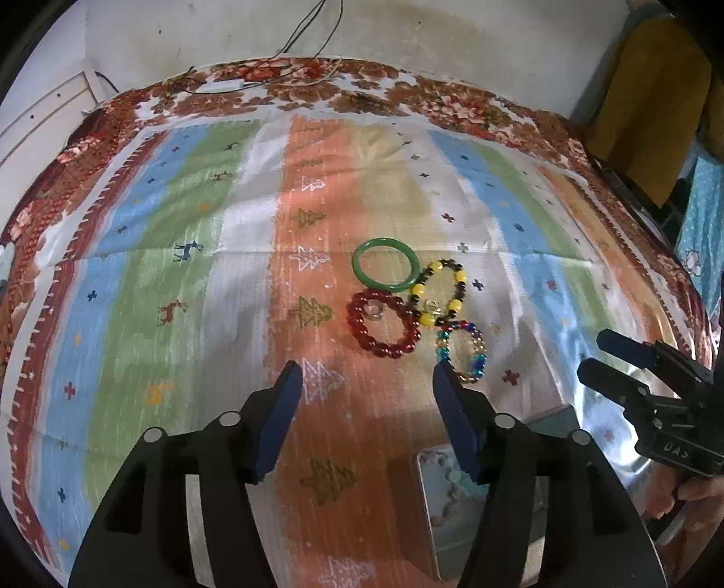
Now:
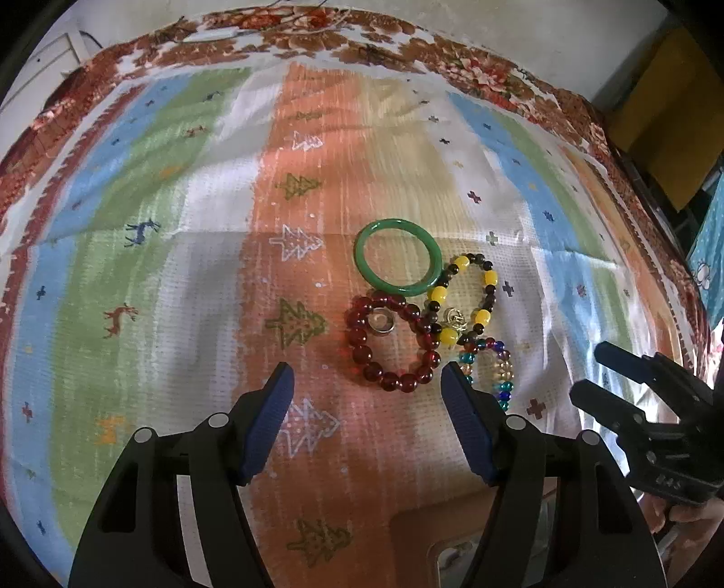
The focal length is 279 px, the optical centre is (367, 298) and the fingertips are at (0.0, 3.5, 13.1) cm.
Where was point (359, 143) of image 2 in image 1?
[353, 182]
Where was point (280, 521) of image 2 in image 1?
[296, 459]
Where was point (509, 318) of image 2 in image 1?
[479, 306]
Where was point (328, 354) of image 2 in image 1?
[334, 332]
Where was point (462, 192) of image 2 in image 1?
[437, 214]
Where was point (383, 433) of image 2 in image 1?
[378, 387]
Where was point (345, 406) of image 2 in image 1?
[348, 367]
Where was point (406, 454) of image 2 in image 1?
[396, 404]
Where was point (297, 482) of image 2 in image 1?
[311, 425]
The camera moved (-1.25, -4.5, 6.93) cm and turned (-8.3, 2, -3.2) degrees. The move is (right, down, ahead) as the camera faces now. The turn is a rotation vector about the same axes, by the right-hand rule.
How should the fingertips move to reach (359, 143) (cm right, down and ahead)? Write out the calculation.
Match in image 1: (353, 182)
Lens distortion: too large to triangulate
Depth by eye ≈ 28.9 cm
Right of the camera ≈ -0.8 cm
Down from the camera ≈ -18.2 cm
Offset = (right, down, depth) - fingertips = (-0.8, -18.2, 28.9) - (0.0, 3.5, 13.1) = (-0.8, -21.7, 15.8) cm
Would the fingertips close on that exact spot? no
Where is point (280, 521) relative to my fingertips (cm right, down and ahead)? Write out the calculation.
Match in image 1: (296, 459)
Lens distortion: too large to triangulate
Depth by eye ≈ 12.2 cm
Right of the camera ≈ -5.3 cm
Down from the camera ≈ 13.5 cm
Offset = (right, down, depth) - fingertips = (-5.3, 13.5, 12.2) - (0.0, 3.5, 13.1) = (-5.3, 10.0, -0.9) cm
Would the fingertips close on that exact spot? no
